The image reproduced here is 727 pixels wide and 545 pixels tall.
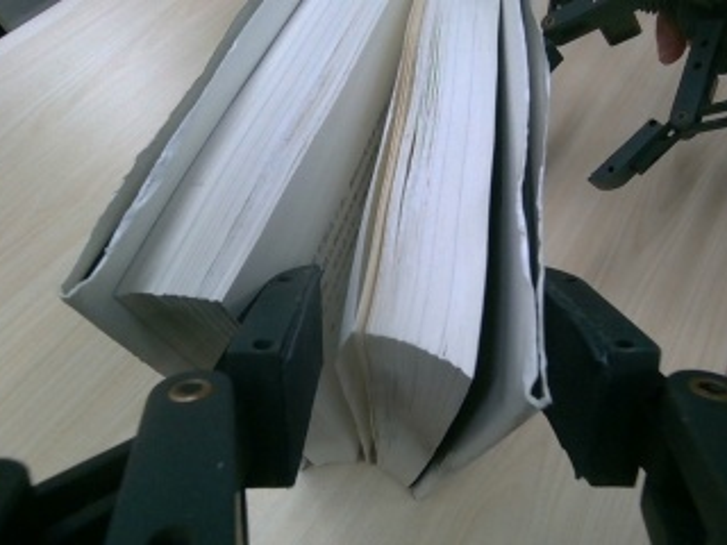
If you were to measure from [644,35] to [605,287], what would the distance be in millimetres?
258

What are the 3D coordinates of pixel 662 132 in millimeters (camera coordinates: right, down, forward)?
(144, -67, 232)

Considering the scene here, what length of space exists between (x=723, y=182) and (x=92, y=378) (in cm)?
43.1

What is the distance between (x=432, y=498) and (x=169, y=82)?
359 mm

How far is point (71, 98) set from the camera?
0.389m

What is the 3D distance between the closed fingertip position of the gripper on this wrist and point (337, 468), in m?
0.176

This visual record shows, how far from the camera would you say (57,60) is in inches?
16.16

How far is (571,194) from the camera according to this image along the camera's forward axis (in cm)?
33.8

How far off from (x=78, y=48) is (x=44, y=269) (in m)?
0.213

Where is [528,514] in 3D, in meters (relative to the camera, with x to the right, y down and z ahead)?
(0.083, 0.122, 0.245)

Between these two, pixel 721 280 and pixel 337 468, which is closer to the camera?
pixel 337 468

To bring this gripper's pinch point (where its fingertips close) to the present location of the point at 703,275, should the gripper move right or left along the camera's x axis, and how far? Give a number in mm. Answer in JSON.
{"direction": "right", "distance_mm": 204}

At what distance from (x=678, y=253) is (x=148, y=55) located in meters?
0.429

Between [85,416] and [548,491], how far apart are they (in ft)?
0.825

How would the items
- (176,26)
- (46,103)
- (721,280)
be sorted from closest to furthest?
(721,280), (46,103), (176,26)

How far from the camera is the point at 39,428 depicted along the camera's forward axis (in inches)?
10.64

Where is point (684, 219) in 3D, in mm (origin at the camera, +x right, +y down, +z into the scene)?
(218, -36, 326)

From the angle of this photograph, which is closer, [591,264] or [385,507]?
[385,507]

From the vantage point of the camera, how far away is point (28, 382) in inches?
11.10

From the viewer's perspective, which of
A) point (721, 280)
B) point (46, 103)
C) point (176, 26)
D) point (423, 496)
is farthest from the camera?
point (176, 26)

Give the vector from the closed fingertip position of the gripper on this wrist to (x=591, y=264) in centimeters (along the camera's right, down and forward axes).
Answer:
(13.4, -1.3, 19.8)

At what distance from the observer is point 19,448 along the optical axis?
0.265 m

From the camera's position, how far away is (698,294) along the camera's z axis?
0.984 feet

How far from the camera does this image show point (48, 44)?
42.0 centimetres

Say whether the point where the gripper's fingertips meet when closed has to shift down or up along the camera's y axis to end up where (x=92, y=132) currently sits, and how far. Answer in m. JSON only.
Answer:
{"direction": "up", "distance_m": 0.112}

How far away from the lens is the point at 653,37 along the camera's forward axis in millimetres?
415

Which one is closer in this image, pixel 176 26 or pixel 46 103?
pixel 46 103
